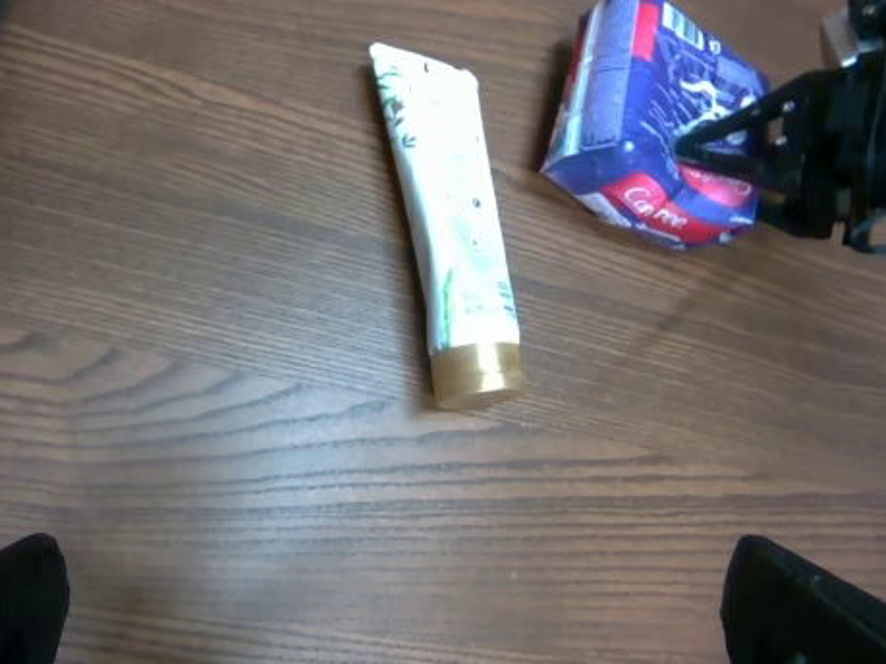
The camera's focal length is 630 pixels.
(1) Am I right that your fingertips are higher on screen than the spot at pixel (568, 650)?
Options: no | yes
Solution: yes
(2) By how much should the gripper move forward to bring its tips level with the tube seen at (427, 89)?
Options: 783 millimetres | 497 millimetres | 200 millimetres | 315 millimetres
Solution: 315 millimetres
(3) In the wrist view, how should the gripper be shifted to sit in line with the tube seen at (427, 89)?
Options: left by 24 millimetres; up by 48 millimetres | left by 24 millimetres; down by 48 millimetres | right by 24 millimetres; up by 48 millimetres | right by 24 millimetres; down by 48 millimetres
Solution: right by 24 millimetres; up by 48 millimetres
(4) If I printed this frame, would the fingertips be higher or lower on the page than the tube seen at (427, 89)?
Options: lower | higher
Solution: lower
